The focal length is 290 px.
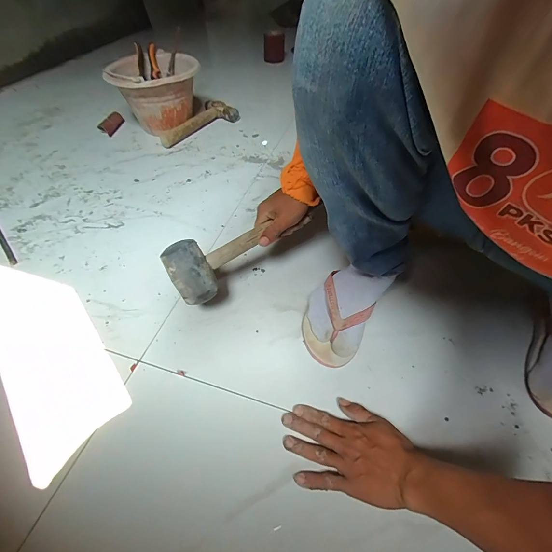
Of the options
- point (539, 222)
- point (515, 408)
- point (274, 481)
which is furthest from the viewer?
point (515, 408)

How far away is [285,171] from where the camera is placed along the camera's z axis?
458 millimetres

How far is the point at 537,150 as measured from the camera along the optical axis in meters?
0.173

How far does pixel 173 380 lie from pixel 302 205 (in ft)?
1.067

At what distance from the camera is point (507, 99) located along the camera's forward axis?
164 millimetres

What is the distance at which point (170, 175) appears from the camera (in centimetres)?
77.9

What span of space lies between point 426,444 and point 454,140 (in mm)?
366

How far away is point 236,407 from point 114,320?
259 millimetres

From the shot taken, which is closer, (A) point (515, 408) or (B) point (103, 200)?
(A) point (515, 408)

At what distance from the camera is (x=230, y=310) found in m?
0.509

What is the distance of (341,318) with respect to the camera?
1.481 feet

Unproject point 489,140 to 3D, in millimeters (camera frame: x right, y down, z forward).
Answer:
(135, -86, 186)

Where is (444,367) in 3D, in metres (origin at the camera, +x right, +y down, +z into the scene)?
(0.256, 0.140, 0.445)

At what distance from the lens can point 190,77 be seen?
83.5cm

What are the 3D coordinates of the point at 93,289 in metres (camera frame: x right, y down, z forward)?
(-0.336, 0.025, 0.538)

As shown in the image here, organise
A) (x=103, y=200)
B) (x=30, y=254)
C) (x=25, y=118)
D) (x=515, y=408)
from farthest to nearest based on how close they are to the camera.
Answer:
(x=25, y=118) → (x=103, y=200) → (x=30, y=254) → (x=515, y=408)

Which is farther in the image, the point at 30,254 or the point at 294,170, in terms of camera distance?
the point at 30,254

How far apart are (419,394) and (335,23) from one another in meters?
0.436

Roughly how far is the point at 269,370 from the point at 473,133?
1.229ft

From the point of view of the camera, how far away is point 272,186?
0.744 metres

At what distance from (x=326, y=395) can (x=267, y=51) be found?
162.8cm

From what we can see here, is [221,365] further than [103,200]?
No

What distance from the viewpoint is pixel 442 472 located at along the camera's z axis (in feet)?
0.905
